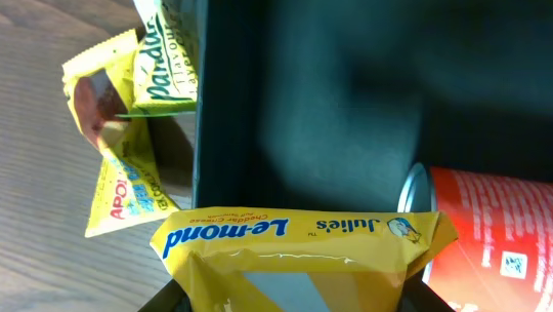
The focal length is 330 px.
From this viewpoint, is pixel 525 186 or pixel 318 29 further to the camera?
pixel 318 29

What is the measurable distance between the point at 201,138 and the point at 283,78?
0.080 m

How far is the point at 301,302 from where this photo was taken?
7.0 centimetres

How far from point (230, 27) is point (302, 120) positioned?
0.228ft

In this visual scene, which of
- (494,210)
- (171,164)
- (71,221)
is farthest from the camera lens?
(71,221)

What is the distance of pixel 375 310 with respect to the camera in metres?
0.070

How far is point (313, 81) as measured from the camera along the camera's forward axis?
0.597 feet

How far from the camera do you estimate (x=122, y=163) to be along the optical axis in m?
0.177

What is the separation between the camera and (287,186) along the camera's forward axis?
195 mm

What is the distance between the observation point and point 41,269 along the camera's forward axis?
0.807 ft

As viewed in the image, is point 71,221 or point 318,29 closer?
point 318,29

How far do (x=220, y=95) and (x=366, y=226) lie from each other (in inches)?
3.27

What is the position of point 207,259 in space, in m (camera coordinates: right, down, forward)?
(-0.015, 0.022, 0.072)

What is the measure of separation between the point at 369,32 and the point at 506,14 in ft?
0.217

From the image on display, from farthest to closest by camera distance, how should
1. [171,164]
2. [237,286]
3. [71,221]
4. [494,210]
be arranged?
[71,221] → [171,164] → [494,210] → [237,286]

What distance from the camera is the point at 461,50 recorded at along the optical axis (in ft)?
0.543

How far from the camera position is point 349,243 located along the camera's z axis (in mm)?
72

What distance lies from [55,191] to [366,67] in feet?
0.713

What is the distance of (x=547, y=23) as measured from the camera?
156 mm

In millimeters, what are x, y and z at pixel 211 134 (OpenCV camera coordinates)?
(-25, -8, 131)

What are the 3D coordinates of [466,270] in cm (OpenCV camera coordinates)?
(7.0, 4.2, 11.7)

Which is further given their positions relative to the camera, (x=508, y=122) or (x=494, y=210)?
(x=508, y=122)

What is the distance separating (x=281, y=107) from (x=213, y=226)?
0.391 ft
